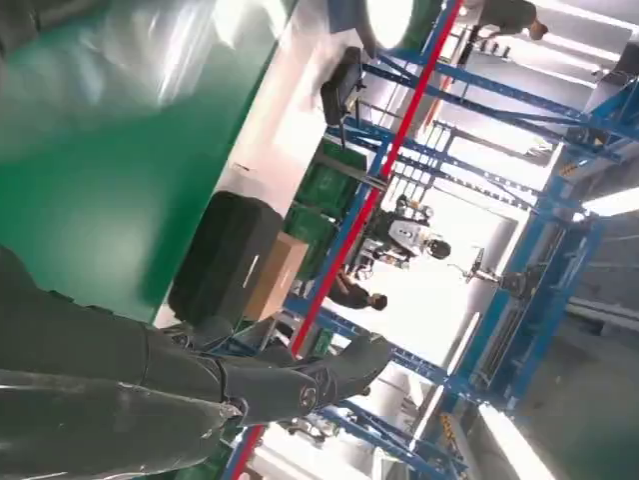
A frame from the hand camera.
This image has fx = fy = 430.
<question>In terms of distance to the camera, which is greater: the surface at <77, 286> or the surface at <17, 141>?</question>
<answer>surface at <77, 286></answer>
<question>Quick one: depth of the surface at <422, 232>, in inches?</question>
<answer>153.0</answer>
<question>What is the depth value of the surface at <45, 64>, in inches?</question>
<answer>12.8</answer>
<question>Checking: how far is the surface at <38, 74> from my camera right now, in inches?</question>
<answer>12.7</answer>
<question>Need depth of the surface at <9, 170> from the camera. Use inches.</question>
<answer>13.0</answer>
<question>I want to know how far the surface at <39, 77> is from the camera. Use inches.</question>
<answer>12.7</answer>
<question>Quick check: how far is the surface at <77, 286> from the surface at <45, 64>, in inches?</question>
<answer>9.8</answer>
